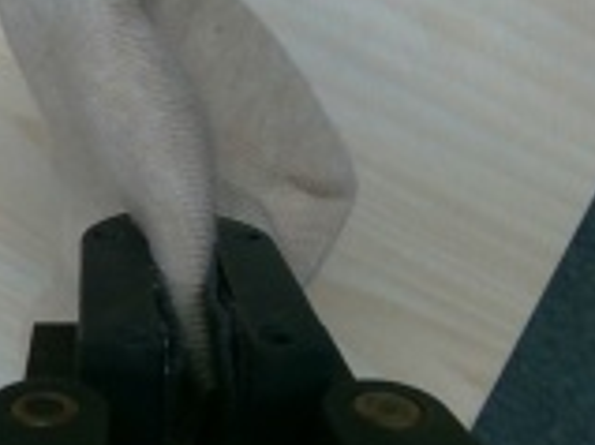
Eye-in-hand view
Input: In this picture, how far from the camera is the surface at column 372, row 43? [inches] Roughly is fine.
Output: 9 inches
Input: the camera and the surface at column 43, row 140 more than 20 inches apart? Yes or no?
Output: no
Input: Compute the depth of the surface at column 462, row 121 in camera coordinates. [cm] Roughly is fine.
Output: 23 centimeters
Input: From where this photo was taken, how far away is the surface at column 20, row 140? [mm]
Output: 205 millimeters
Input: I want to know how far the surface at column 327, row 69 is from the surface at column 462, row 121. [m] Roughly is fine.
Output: 0.04 meters
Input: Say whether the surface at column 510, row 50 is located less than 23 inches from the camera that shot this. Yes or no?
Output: yes
